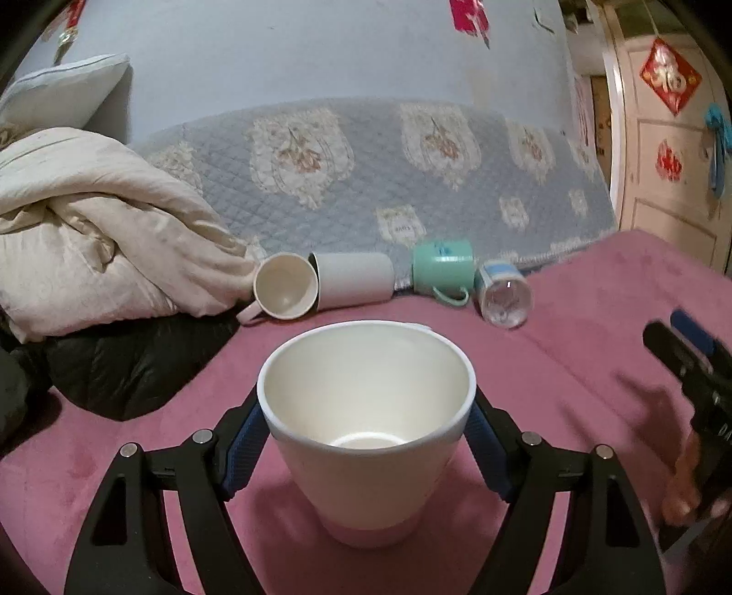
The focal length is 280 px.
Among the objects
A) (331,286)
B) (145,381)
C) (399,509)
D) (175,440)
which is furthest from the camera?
(331,286)

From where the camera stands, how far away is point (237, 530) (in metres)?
0.115

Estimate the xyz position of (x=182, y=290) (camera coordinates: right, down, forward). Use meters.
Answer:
(-0.193, -0.016, 0.255)

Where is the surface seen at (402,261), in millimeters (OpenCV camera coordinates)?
(66, -76, 475)

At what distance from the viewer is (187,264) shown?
25.8 centimetres

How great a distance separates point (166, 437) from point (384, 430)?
18.5cm

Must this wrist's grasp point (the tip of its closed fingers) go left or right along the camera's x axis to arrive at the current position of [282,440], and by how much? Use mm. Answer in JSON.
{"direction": "left", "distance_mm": 26}

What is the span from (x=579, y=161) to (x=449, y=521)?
967mm

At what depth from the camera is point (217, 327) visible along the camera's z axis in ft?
0.993

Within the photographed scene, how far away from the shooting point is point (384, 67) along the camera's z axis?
0.478 metres

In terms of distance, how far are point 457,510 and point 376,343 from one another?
123 millimetres

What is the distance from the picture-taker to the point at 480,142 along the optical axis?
520 mm

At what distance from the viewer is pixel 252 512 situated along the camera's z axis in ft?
0.424

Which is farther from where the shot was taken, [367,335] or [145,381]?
[145,381]

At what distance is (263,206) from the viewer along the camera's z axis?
0.456 meters

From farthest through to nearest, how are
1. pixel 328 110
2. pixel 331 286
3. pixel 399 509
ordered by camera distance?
pixel 328 110
pixel 331 286
pixel 399 509

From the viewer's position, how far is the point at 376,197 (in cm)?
49.8

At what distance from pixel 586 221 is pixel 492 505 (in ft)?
2.720

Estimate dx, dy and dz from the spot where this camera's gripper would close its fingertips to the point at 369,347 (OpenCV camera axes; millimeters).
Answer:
(3, -15, 4)

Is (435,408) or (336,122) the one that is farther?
(336,122)

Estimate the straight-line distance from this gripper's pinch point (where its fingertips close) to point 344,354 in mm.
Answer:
15

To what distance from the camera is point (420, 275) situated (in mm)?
401

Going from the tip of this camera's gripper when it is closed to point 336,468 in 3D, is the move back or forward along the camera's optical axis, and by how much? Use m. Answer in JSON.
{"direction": "back", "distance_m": 0.057}

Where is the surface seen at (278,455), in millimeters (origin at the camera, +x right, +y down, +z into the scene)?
(-61, 106, 174)

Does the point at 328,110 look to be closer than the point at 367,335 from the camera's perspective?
No

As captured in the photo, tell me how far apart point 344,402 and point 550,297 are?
0.415 metres

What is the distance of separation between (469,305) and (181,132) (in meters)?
0.609
